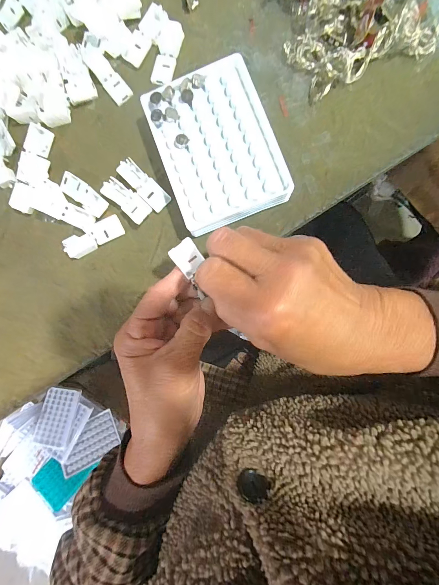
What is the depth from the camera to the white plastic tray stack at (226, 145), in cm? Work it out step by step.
Edges: (188, 74), (244, 218)
True size across the line of sight ≈ 13.9 cm
Size in pixels = √((244 − 188)² + (218 − 74)²) = 155 px
Focal length ≈ 270 px
Distance from the camera = focal length × true size ÷ size in pixels = 270 × 13.9 ÷ 155 = 24.2 cm
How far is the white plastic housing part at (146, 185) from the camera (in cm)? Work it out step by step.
Edges: (120, 161), (165, 206)
True size across the line of sight ≈ 6.0 cm
Size in pixels = √((165 − 120)² + (206 − 161)²) = 64 px
Distance from the camera = focal length × true size ÷ size in pixels = 270 × 6.0 ÷ 64 = 25.3 cm
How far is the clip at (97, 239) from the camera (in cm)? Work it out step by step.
Edges: (65, 253), (121, 222)
True size across the line of sight ≈ 6.0 cm
Size in pixels = √((121 − 65)² + (253 − 222)²) = 64 px
Distance from the camera = focal length × true size ÷ size in pixels = 270 × 6.0 ÷ 64 = 25.3 cm
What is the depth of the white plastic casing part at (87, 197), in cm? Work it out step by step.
Edges: (62, 177), (105, 212)
True size across the line of sight ≈ 5.4 cm
Size in pixels = √((105 − 62)² + (212 − 177)²) = 55 px
Distance from the camera = focal length × true size ÷ size in pixels = 270 × 5.4 ÷ 55 = 26.5 cm
